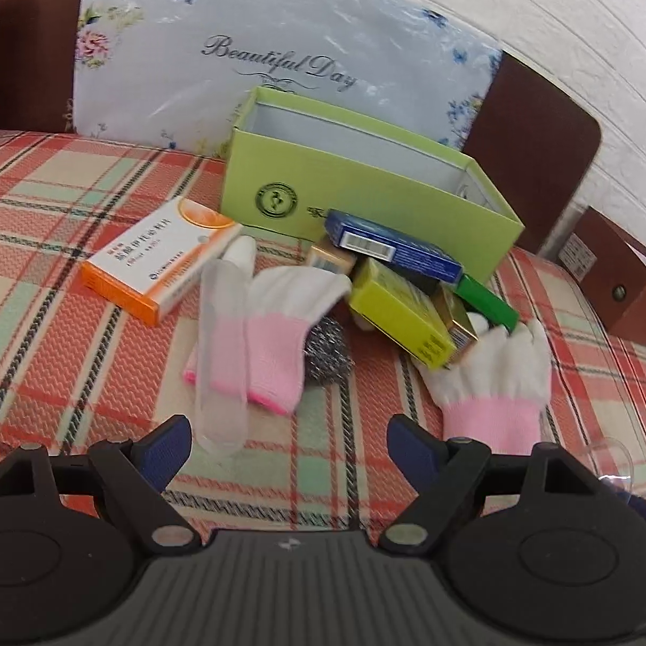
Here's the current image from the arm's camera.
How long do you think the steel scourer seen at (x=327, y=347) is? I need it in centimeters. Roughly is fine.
Around 4 centimeters
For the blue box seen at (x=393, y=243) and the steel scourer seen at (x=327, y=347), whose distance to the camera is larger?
The blue box
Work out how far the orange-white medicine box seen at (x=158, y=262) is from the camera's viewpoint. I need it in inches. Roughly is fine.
Around 10 inches
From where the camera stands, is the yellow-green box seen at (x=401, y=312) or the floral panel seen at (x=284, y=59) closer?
The yellow-green box
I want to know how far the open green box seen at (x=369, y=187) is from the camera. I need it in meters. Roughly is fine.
Around 0.31 meters
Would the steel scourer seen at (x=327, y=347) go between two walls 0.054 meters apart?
Yep
